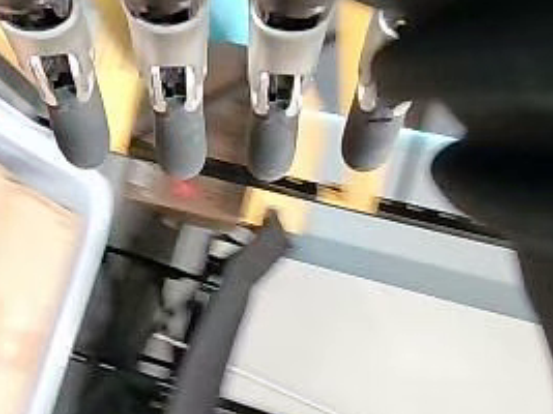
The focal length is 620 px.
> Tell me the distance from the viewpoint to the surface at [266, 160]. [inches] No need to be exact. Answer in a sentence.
The surface at [266, 160] has a depth from the camera of 7 in.
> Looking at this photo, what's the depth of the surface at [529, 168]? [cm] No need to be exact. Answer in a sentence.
Seen from the camera, the surface at [529, 168] lies at a depth of 6 cm.
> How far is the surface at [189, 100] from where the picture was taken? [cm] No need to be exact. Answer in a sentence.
From the lens, the surface at [189, 100] is about 16 cm away.
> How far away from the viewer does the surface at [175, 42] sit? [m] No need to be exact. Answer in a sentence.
Looking through the camera, the surface at [175, 42] is about 0.14 m away.
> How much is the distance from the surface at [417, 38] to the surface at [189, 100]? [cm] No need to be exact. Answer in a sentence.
Measured point to point, the surface at [417, 38] and the surface at [189, 100] are 10 cm apart.
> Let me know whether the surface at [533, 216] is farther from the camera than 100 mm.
Nope.
